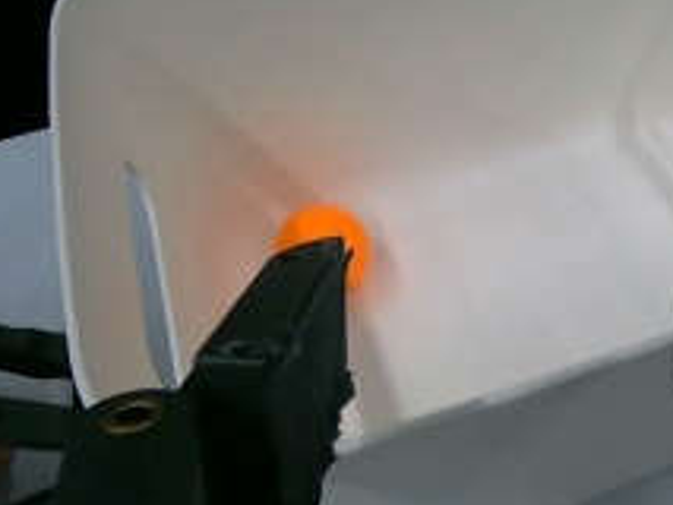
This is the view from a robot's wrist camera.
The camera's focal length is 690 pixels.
### From where the camera stands, is the point at column 576, row 231 or the point at column 440, row 424 closer?
The point at column 440, row 424.

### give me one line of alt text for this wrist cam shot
A black gripper finger reaches into a white plastic container with a small orange ball in its corner.

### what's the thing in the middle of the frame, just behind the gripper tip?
It's a bright orange ball, partly hidden by the gripper finger.

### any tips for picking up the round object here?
Close the fingers gently around its middle so it doesn't roll away, and avoid knocking the container walls.

### Is the point at column 665, row 339 or the bin located at column 494, row 61 the nearer one?
The point at column 665, row 339.

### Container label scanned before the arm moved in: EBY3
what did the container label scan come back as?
The container label scanned as EBY3.

